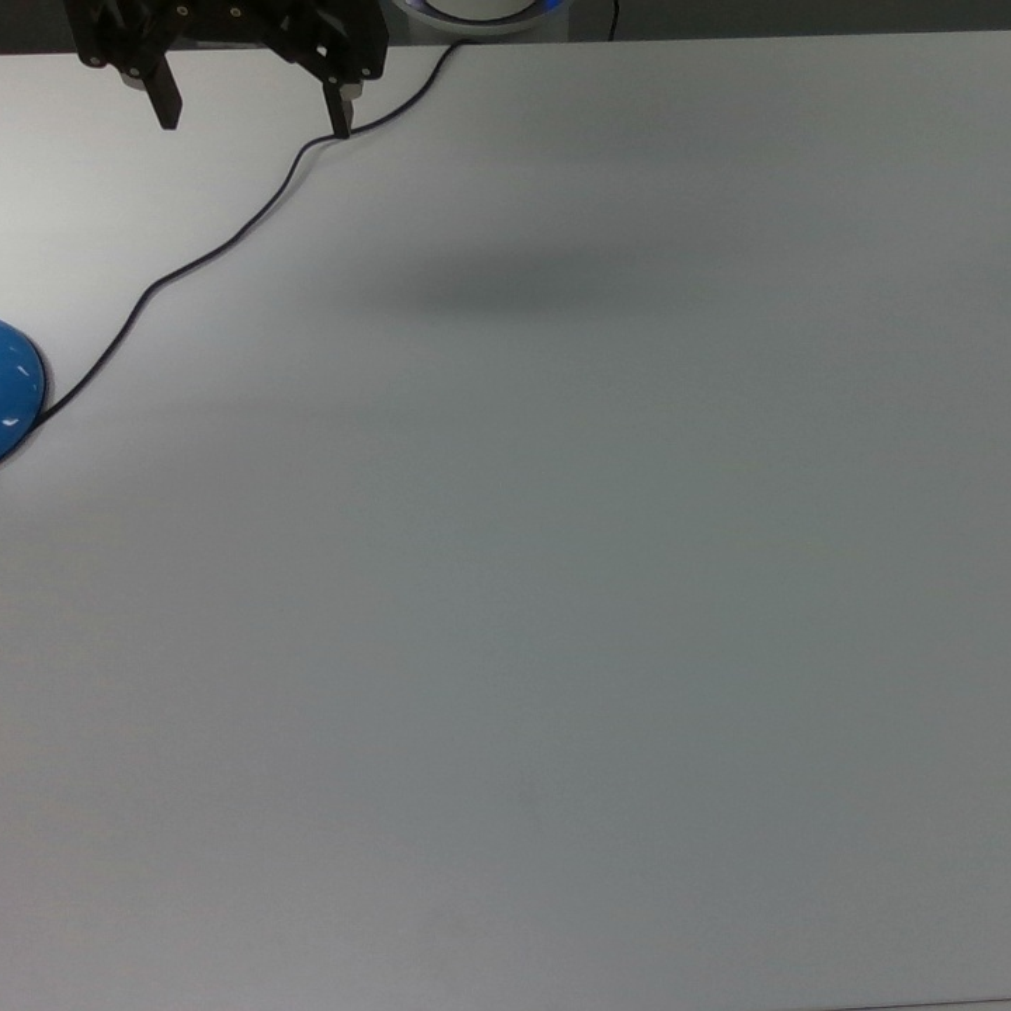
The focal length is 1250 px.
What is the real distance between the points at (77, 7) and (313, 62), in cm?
11.1
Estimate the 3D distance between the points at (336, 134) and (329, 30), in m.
0.06
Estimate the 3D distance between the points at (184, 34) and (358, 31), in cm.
8.7
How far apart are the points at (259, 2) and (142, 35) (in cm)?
6.3
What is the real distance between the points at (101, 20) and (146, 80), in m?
0.03
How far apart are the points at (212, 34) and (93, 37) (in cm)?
6.0
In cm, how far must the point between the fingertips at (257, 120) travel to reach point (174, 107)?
4.4
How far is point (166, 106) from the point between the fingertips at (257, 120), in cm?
4.6
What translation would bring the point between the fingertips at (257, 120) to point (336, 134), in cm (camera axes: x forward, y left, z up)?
-1.1, -4.4, -1.1
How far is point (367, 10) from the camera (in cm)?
59.8
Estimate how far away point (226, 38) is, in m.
0.61
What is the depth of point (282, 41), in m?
0.60
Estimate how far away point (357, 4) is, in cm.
58.5
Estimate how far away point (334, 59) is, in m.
0.62
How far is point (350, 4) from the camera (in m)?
0.58
